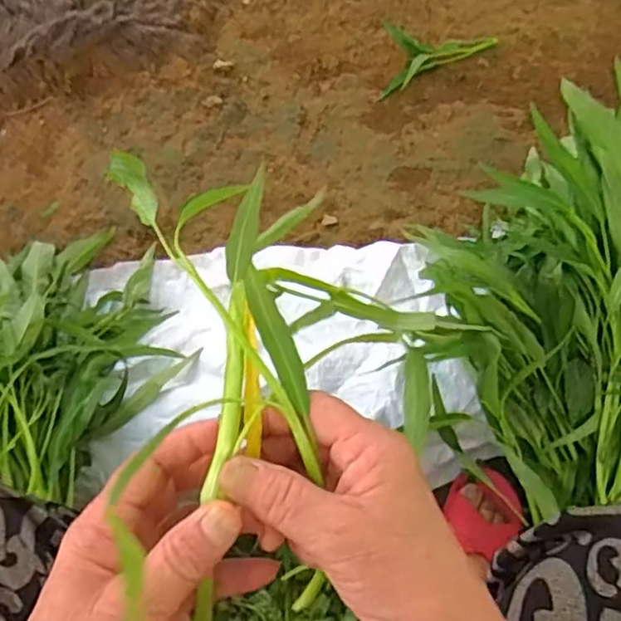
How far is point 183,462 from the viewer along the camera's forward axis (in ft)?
1.000

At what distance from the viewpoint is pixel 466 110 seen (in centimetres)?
107.5

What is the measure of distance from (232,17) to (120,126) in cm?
31.5

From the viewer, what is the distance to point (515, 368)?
26.15 inches

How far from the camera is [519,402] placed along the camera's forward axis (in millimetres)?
696

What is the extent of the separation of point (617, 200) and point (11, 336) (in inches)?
24.28

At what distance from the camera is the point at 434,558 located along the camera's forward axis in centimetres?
25.4

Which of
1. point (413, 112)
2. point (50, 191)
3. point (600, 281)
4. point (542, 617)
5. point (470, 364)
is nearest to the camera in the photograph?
point (542, 617)

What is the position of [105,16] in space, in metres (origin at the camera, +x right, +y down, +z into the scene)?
(-0.342, -0.493, 1.101)

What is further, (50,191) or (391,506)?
(50,191)

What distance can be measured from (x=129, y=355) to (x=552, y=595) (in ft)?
1.869

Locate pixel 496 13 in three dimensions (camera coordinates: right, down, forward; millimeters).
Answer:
(333, -531, 1177)

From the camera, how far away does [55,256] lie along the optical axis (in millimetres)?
871

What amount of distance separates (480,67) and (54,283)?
770 millimetres

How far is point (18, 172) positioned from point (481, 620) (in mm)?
969

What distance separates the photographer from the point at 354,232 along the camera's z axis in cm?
96.4

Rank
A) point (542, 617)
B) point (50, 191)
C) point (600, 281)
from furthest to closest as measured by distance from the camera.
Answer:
point (50, 191) → point (600, 281) → point (542, 617)

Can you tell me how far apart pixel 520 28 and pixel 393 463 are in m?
1.096

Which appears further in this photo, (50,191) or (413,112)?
(413,112)

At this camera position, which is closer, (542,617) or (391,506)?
(391,506)

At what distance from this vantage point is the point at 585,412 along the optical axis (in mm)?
675

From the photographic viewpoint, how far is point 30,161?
1016 mm

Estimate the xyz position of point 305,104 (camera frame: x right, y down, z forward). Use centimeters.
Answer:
(-0.9, -34.1, 108.7)
